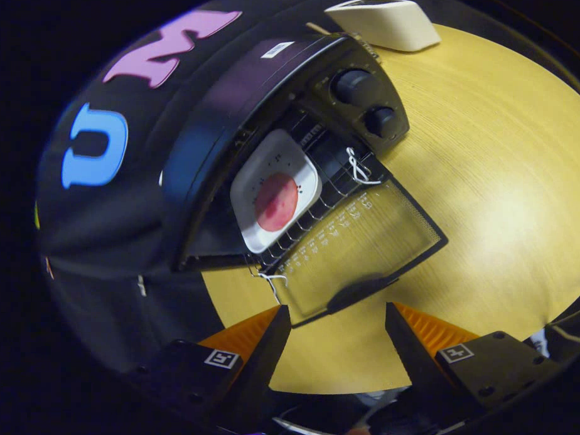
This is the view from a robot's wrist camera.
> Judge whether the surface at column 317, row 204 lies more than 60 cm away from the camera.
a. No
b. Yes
a. No
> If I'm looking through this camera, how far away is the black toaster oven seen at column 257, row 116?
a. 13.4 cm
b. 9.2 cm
a. 13.4 cm
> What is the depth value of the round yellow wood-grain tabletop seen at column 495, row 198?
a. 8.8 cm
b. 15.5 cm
b. 15.5 cm
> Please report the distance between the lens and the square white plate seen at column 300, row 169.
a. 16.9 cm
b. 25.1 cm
b. 25.1 cm
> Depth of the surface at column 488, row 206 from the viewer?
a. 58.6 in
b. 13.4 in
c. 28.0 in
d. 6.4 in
d. 6.4 in
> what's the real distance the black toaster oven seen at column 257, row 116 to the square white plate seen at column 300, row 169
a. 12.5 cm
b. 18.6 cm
a. 12.5 cm
